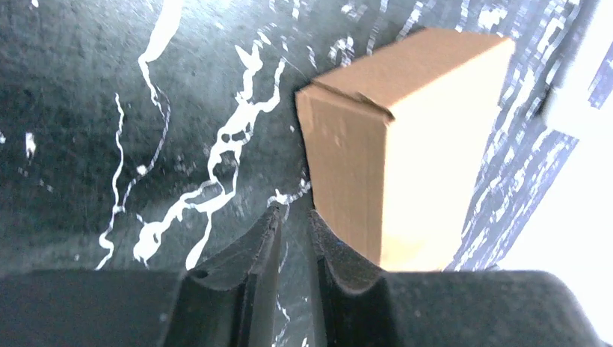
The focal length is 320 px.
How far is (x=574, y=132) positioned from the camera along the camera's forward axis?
1.220ft

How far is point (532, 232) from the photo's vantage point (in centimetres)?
69.7

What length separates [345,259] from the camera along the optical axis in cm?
8.6

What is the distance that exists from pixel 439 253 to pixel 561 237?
1.934 feet

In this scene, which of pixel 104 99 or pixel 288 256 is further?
pixel 288 256

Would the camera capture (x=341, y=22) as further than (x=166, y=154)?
Yes

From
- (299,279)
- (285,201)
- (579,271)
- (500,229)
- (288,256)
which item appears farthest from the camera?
(579,271)

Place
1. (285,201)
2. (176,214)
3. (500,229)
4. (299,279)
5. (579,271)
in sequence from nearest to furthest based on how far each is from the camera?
(176,214) < (285,201) < (299,279) < (500,229) < (579,271)

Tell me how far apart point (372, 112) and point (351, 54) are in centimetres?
5.4

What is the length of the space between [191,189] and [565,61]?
407 mm

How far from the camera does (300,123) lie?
17.2 cm

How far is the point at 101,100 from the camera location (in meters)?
0.111

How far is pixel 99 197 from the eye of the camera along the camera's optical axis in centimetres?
12.6

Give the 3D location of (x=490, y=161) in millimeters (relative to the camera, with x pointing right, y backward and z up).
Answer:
(210, -373, 14)

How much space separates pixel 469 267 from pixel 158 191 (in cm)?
56.7

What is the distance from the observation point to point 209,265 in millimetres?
80

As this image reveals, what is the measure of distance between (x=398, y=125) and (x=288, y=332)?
8.50 inches

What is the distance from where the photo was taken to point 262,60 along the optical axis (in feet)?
0.465

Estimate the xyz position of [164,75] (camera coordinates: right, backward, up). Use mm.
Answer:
(-53, -120, 37)

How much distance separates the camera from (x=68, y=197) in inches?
4.67

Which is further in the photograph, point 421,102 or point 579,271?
point 579,271

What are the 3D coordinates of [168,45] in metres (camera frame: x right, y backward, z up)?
(-0.050, -0.116, 0.046)

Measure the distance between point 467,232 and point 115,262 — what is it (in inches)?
17.46
